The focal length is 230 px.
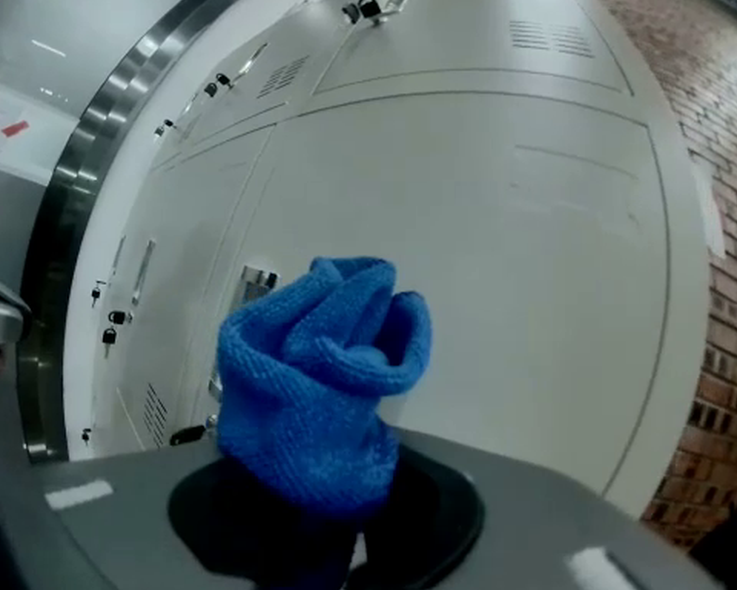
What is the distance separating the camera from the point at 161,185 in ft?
1.037

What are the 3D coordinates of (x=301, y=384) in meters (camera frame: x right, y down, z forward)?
(-0.019, 0.026, 0.062)

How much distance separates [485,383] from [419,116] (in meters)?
0.156

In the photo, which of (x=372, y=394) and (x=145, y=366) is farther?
(x=145, y=366)

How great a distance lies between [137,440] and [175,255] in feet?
0.900

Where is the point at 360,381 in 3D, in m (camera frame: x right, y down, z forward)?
(-0.002, 0.027, 0.068)

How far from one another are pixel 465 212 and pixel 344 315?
0.258ft

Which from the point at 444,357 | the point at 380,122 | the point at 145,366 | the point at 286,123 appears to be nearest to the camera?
the point at 444,357

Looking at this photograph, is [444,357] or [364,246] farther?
[364,246]

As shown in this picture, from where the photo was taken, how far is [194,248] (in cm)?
20.0

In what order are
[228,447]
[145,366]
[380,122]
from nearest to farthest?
[228,447] < [380,122] < [145,366]

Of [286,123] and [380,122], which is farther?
[286,123]

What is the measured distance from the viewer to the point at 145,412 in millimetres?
193

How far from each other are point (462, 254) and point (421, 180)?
0.048 m

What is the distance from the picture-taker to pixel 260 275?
5.90 inches

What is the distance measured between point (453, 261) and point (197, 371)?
0.208 m

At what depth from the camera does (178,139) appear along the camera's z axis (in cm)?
35.4

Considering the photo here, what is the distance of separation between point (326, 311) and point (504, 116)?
0.484ft

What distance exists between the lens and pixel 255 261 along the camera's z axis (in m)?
0.155

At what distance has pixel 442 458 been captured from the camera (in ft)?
0.219

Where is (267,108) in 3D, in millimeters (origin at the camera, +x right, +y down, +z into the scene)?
(-107, -216, 209)

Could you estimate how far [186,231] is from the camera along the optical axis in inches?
8.55

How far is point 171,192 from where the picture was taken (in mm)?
278
